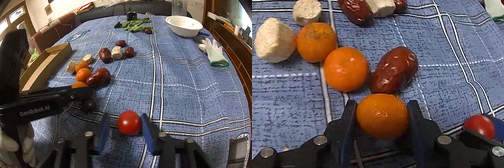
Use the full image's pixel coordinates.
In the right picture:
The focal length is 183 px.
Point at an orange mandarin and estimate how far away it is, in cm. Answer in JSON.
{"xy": [382, 116], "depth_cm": 10.1}
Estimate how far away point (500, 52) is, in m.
0.249
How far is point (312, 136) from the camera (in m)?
0.105
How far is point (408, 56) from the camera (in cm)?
14.2
